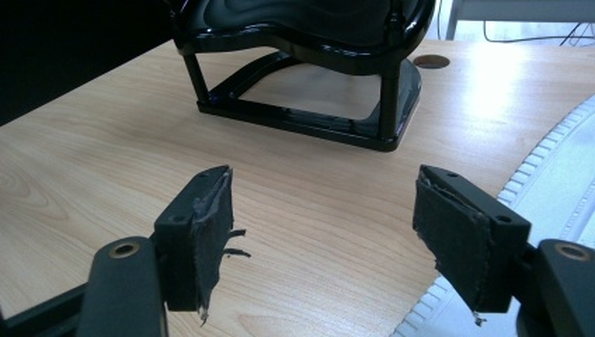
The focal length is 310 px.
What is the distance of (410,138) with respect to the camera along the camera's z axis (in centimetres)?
31.7

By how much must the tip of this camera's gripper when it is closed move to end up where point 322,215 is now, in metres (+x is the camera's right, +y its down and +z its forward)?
(0.013, 0.031, 0.146)

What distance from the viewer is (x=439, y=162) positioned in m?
0.287

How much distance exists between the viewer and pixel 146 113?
0.431 meters

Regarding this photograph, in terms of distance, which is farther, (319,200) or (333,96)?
(333,96)

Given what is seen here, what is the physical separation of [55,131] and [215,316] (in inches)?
15.42

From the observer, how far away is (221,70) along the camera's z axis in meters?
0.504

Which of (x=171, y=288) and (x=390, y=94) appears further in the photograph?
(x=390, y=94)

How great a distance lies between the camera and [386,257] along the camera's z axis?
223 mm

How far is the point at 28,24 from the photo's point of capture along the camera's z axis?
22.13 inches

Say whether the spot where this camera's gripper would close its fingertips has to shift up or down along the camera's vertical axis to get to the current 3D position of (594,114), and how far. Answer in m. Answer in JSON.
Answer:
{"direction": "up", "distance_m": 0.034}

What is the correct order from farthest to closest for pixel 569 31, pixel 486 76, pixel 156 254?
pixel 569 31, pixel 486 76, pixel 156 254

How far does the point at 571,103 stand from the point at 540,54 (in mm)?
126

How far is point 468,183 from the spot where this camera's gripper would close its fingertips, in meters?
0.048

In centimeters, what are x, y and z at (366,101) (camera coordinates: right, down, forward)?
(8.8, -8.3, 37.7)

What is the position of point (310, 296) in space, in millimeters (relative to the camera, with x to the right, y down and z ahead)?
(10, 88, 208)

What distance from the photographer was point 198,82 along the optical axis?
391mm

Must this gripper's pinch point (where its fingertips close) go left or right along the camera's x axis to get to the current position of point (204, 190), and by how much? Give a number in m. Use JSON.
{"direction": "left", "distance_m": 0.034}

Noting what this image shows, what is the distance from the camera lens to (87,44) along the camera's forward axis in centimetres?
64.1

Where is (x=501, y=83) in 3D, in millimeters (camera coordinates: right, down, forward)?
(252, -105, 371)

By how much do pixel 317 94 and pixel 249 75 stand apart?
114 millimetres

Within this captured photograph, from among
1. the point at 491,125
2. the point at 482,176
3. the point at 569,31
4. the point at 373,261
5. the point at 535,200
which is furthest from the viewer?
the point at 569,31

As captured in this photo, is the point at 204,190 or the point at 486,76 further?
the point at 486,76

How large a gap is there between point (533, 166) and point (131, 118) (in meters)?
0.451

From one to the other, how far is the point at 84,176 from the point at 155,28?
21.75 inches

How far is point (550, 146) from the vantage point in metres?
0.136

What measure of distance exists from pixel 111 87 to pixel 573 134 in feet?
1.936
